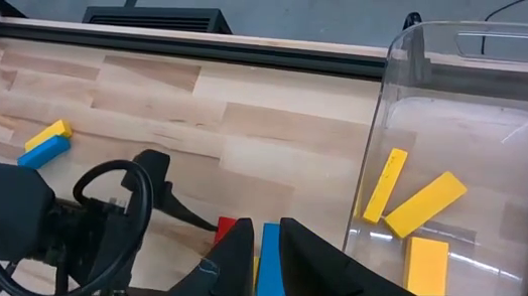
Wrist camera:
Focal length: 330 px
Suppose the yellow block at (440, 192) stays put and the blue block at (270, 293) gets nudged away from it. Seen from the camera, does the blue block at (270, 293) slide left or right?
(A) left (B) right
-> (A)
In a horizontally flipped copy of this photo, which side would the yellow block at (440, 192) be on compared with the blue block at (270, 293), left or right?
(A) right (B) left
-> (B)
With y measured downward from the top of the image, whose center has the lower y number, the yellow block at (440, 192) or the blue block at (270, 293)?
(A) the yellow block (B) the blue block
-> (A)
